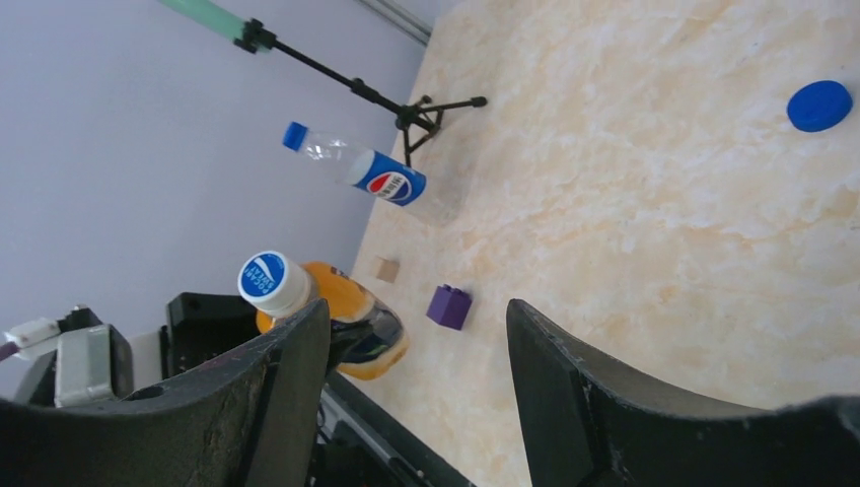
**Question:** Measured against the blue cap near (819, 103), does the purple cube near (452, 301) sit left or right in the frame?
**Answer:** left

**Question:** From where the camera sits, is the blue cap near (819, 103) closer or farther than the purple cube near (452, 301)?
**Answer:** closer

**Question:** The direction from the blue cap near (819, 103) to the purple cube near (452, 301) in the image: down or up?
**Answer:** down

